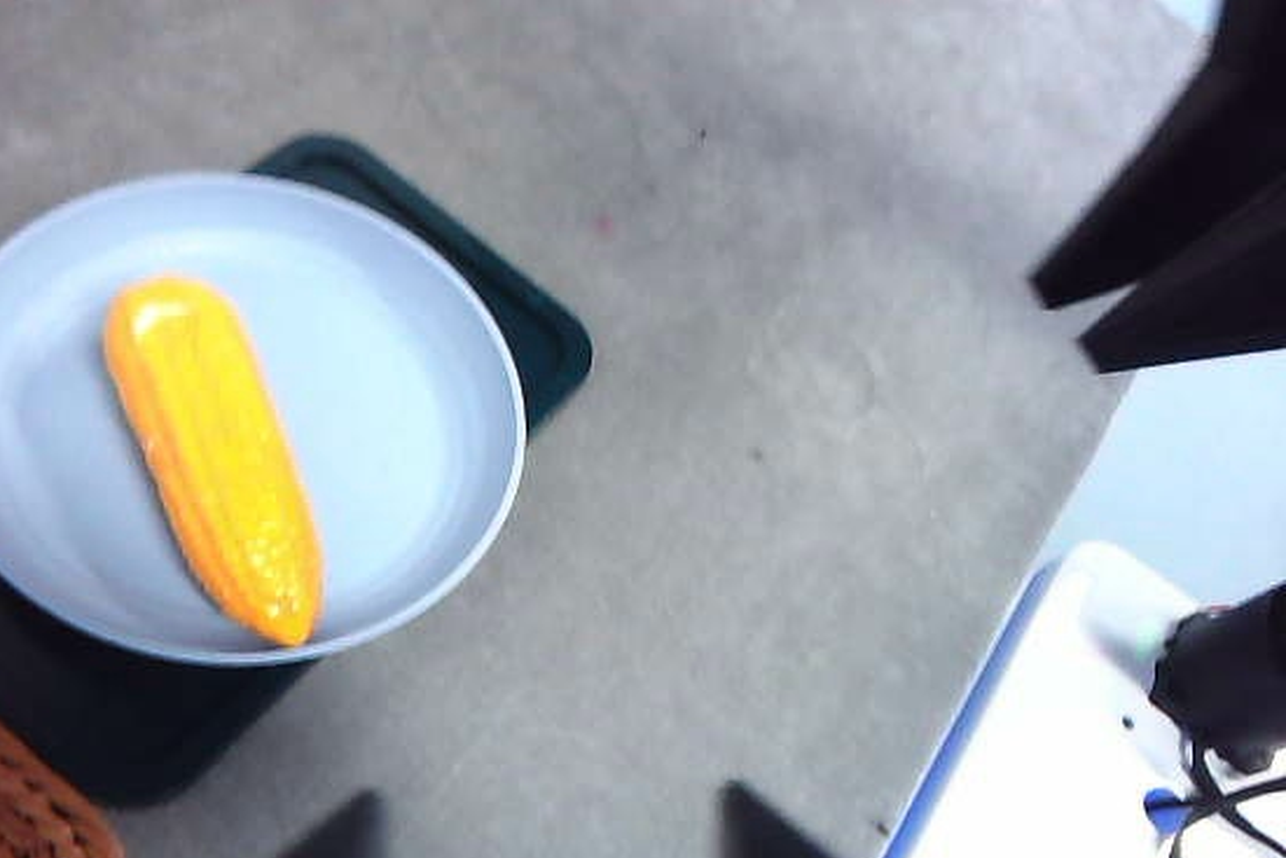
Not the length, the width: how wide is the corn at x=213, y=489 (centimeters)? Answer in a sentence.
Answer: For the corn at x=213, y=489, the width is 4.7 centimeters.
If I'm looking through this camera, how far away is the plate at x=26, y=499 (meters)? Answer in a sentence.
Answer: The distance from the camera to the plate at x=26, y=499 is 0.361 meters.
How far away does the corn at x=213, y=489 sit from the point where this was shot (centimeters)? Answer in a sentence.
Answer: From the lens, the corn at x=213, y=489 is about 35.2 centimeters away.
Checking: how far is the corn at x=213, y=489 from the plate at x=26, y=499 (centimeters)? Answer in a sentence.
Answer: A string stretched from the corn at x=213, y=489 to the plate at x=26, y=499 would measure 6.6 centimeters.
